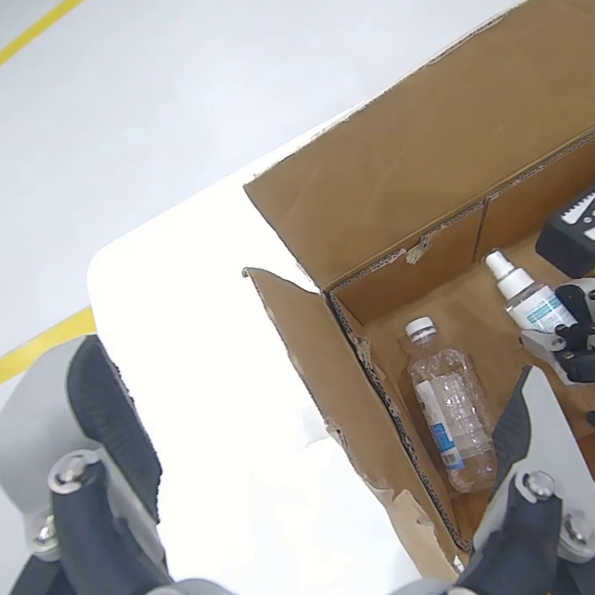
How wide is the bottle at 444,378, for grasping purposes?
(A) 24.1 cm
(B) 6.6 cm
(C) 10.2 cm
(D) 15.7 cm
B
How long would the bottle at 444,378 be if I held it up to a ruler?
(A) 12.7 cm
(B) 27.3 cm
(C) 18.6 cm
C
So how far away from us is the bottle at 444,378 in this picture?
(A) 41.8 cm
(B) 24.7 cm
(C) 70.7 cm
A
